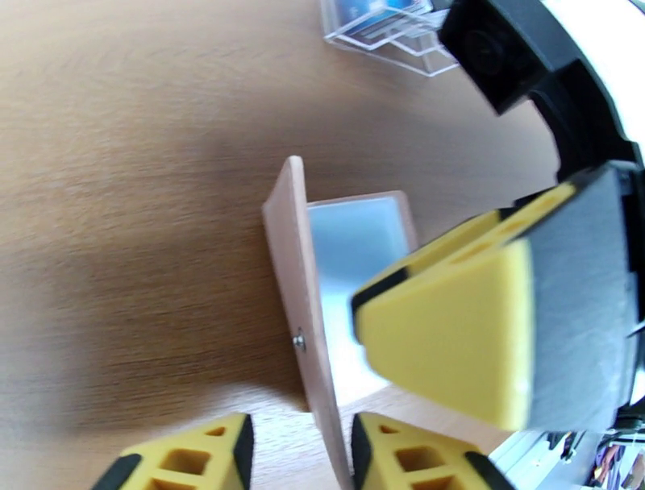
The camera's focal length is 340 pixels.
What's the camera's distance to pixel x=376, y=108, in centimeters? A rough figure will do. 19
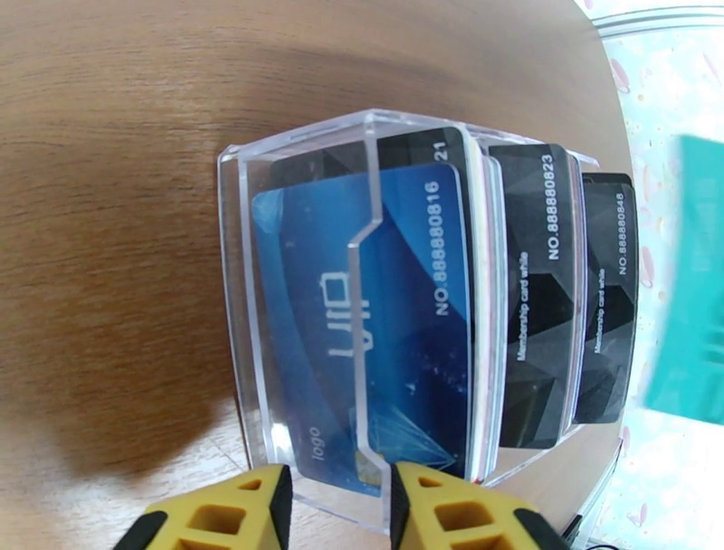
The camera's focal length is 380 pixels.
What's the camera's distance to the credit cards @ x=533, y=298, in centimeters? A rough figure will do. 8
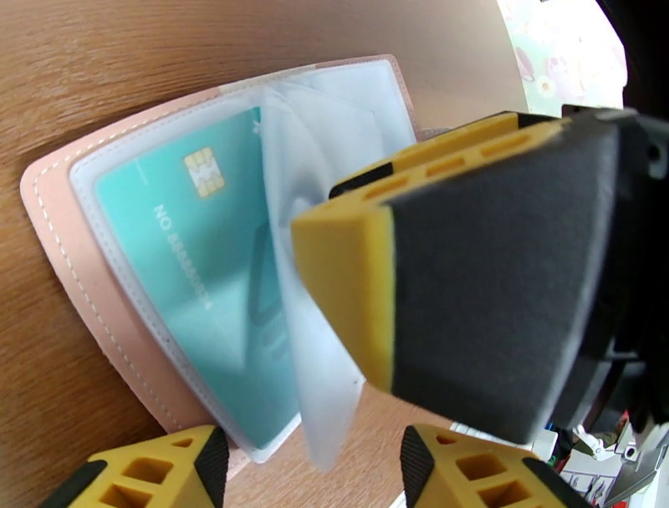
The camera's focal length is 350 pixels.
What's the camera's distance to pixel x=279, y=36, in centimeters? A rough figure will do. 10
